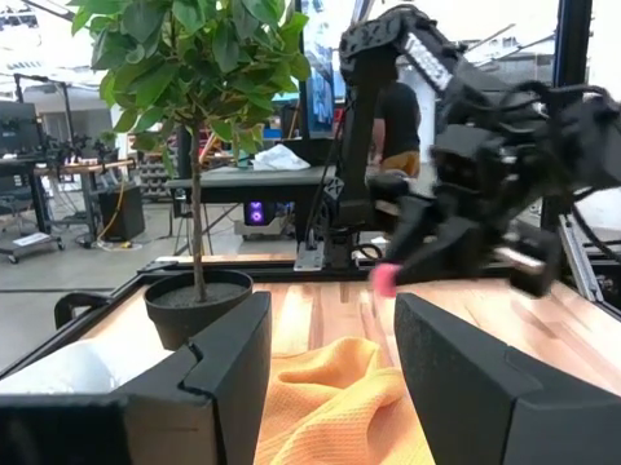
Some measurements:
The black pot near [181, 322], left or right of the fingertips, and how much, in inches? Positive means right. -5.3
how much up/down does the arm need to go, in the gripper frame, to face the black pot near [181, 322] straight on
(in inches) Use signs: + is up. -7.4
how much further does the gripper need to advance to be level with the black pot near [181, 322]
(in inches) 11.7
